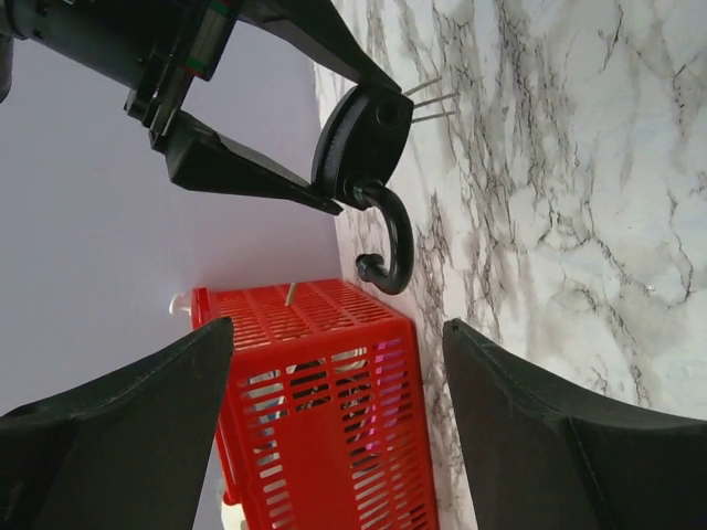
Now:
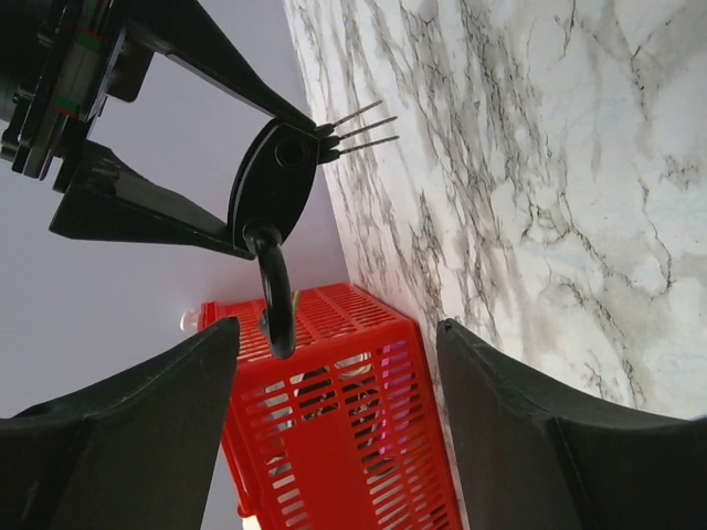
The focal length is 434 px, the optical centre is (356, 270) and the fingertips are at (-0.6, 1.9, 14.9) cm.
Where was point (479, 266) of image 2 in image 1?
[489, 269]
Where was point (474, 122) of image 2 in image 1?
[500, 126]
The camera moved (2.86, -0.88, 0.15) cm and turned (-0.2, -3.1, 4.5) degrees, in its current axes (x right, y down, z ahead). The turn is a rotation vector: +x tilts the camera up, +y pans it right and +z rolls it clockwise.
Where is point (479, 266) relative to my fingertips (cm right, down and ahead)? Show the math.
In image 1: (489, 269)
Lens distortion: small
With the camera's turn undone = (489, 269) rotated by (0.2, 3.1, -4.5) degrees = (515, 256)
Parallax in x = 515 - 479 = 36 px
Pixels from centre = 515 - 356 = 159 px
Depth = (focal length × move right - pixels from centre × move ahead) / parallax = (434 × 2.86 - 159 × 0.15) / 36 = (1241.24 - 23.85) / 36 = 1217.39 / 36 = 33.8 cm
Right of the camera = (x - centre x) × depth / focal length = (479 - 356) × 33.8 / 434 = 9.6 cm
Down from the camera = (y - centre y) × depth / focal length = (266 - 270) × 33.8 / 434 = -0.3 cm
Offset = (right, down, depth) - fingertips = (9.6, -0.3, 33.8) - (-0.6, 1.9, 14.9) = (10.2, -2.2, 18.9) cm
Would closing now pinch that exact spot? no
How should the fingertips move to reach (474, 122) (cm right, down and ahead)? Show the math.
In image 1: (500, 126)
Lens distortion: small
With the camera's turn undone = (500, 126) rotated by (0.2, 3.1, -4.5) degrees = (515, 110)
Parallax in x = 515 - 474 = 41 px
Pixels from centre = 515 - 356 = 159 px
Depth = (focal length × move right - pixels from centre × move ahead) / parallax = (434 × 2.86 - 159 × 0.15) / 41 = (1241.24 - 23.85) / 41 = 1217.39 / 41 = 29.7 cm
Right of the camera ≈ 8.2 cm
Down from the camera ≈ -10.3 cm
Offset = (right, down, depth) - fingertips = (8.2, -10.3, 29.7) - (-0.6, 1.9, 14.9) = (8.8, -12.2, 14.8) cm
Would closing now pinch that exact spot? no
